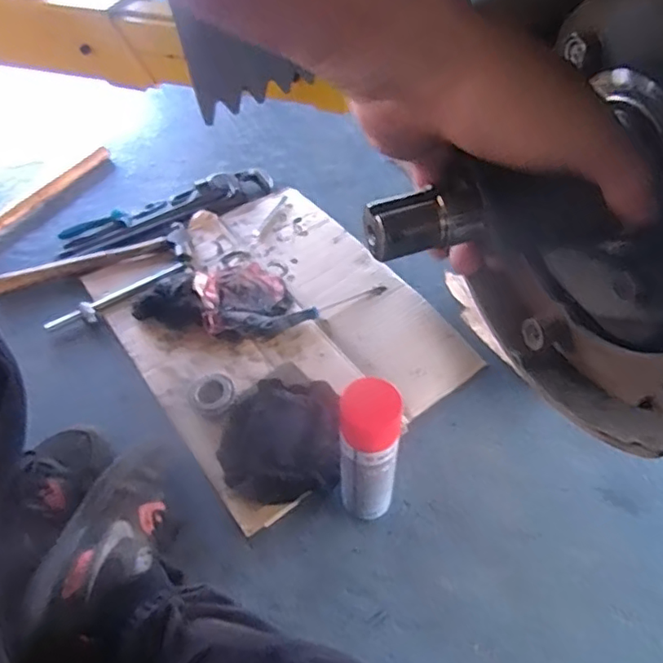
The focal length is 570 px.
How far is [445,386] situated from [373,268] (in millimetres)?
258

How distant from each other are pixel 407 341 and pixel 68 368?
0.531 metres

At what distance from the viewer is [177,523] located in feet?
2.411

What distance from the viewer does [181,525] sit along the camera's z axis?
735 millimetres

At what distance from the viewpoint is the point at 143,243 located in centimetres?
106.2

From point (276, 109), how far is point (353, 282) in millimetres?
556

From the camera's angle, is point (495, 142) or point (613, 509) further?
point (613, 509)

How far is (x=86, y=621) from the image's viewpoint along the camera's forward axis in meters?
0.615

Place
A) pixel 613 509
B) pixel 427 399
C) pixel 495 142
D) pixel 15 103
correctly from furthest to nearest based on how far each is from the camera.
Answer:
pixel 15 103 → pixel 427 399 → pixel 613 509 → pixel 495 142

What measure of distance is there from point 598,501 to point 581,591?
117mm

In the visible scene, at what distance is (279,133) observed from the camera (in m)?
1.288

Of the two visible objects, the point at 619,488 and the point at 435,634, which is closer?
the point at 435,634

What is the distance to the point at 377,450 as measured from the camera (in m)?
0.609

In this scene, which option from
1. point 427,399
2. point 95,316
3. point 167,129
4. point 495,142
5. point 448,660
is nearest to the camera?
point 495,142

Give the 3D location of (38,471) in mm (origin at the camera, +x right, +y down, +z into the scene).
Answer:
(-362, 173, 739)

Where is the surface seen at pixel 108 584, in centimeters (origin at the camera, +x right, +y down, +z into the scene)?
(-23.5, 26.6, 63.0)

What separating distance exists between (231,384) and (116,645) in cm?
35.4

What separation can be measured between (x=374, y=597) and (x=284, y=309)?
469 mm

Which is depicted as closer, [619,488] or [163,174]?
[619,488]

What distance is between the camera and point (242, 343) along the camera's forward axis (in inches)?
36.39

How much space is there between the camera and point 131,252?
105.6 cm

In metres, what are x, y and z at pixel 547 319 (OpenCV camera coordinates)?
(0.136, -0.008, 0.353)

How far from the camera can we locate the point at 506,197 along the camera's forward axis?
0.259 m
